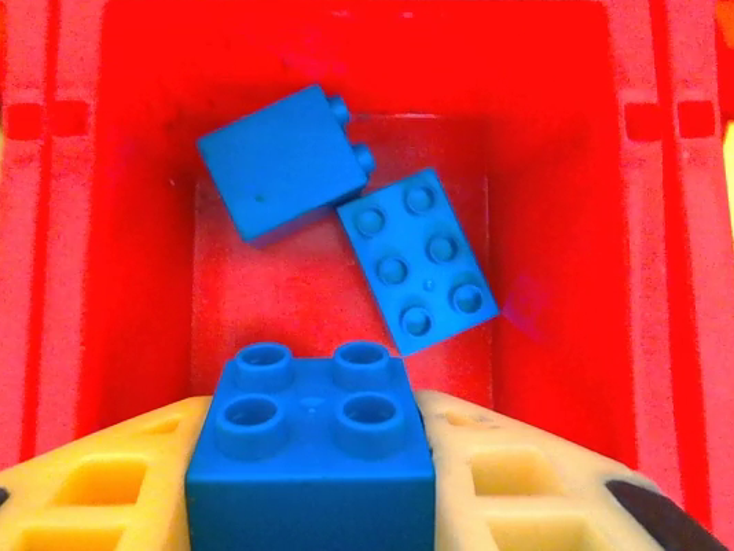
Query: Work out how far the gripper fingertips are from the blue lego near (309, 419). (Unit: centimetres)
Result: 2.0 cm
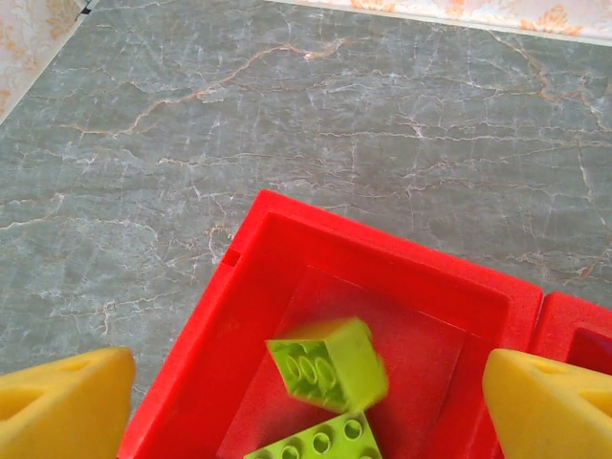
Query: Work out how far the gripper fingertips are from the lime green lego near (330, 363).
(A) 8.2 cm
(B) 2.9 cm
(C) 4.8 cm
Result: A
